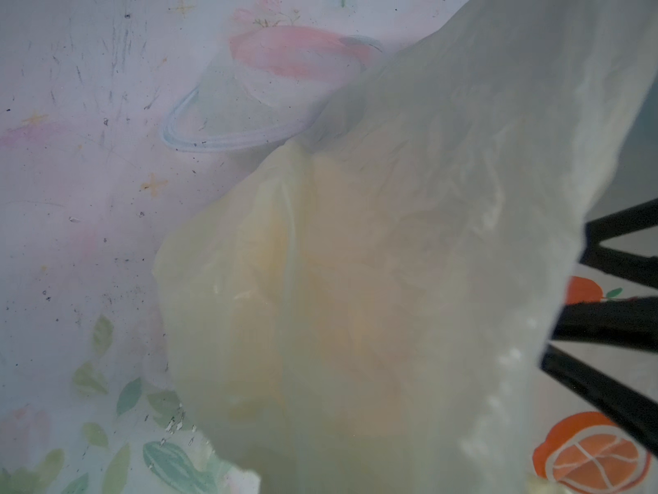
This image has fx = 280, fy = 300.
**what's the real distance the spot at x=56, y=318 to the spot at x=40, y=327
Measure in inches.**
0.5

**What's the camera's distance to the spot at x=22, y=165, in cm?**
26.0

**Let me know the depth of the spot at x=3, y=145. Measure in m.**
0.263

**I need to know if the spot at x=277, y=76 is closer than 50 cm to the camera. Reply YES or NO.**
YES

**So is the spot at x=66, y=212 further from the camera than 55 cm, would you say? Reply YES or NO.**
NO

